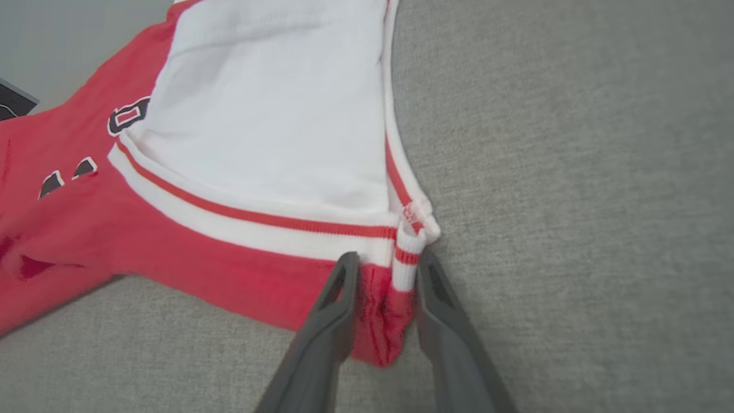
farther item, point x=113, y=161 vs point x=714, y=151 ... point x=113, y=161
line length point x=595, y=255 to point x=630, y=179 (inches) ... 0.8
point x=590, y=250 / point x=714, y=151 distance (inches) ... 1.4
